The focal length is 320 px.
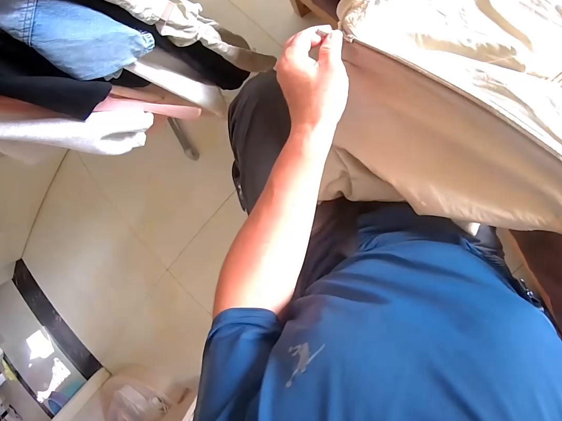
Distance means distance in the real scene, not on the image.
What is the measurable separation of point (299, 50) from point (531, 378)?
1.221 feet

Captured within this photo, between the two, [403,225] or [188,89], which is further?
[188,89]

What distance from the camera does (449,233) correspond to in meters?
0.404

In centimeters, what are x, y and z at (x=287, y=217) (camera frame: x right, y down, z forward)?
(0.7, 0.8, 34.2)

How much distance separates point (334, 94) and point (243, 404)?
0.302m

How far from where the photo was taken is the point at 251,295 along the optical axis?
33.6 centimetres

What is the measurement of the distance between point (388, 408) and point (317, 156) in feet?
0.858

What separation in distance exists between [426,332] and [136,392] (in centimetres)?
124.8

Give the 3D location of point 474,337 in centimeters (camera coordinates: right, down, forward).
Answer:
(13.7, 9.1, 18.5)

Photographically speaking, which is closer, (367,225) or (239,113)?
(367,225)

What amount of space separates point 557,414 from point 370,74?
40.4 cm

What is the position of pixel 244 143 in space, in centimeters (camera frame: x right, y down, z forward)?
(-6.0, -10.7, 50.2)

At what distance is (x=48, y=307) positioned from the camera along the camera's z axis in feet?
4.155

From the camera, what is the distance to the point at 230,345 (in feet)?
0.940

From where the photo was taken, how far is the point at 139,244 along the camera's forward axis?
3.503 ft

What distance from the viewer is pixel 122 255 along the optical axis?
109.4 centimetres

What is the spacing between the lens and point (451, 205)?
1.117ft

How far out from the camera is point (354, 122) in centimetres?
41.4

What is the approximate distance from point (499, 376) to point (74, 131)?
1.648ft

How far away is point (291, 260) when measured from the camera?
1.200ft
